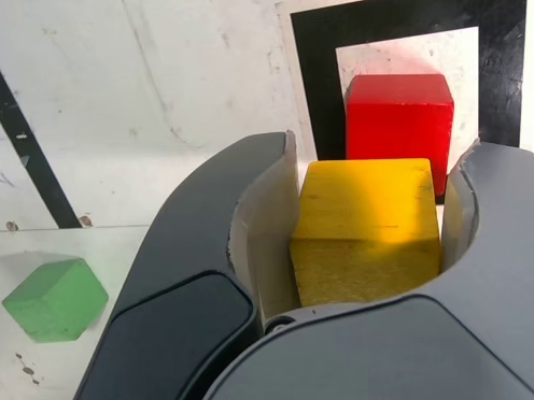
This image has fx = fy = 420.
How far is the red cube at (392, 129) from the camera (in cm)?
16.0
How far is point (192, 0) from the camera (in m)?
0.195
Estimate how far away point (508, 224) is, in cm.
7.4
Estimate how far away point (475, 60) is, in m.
0.183
